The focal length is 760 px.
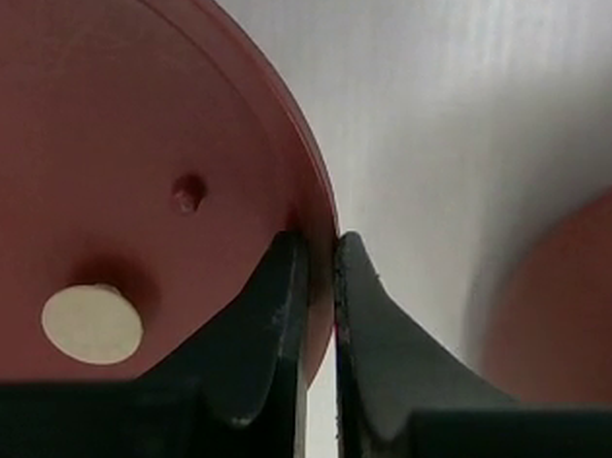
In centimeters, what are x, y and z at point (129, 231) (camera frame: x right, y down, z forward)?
(-3.5, 0.0, 15.1)

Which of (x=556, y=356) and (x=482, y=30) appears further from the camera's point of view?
(x=482, y=30)

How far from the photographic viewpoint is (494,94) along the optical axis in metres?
0.237

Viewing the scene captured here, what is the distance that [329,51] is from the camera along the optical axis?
0.226 metres

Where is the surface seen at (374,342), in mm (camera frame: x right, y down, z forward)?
(8, 13, 93)

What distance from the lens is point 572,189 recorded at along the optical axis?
254 millimetres

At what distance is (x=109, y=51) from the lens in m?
0.132

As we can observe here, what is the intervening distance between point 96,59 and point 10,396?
107 mm

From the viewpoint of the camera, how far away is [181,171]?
5.65 inches

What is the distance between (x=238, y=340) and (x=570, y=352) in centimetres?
13.5

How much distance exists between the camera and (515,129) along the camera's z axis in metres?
0.242

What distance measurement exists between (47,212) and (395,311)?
3.12 inches

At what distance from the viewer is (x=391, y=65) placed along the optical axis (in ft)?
0.753

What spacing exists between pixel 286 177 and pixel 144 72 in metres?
0.032

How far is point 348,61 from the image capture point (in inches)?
8.97

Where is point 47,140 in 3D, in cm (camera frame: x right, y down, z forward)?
(-4.8, -1.7, 14.2)

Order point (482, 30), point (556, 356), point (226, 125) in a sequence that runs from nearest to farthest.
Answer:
point (226, 125), point (556, 356), point (482, 30)

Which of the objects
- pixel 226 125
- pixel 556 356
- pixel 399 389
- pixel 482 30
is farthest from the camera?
pixel 482 30

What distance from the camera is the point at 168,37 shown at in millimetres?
130

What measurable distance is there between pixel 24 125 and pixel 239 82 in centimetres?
4.3

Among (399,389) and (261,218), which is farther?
(261,218)

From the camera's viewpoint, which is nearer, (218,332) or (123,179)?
(218,332)

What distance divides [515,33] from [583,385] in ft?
0.347
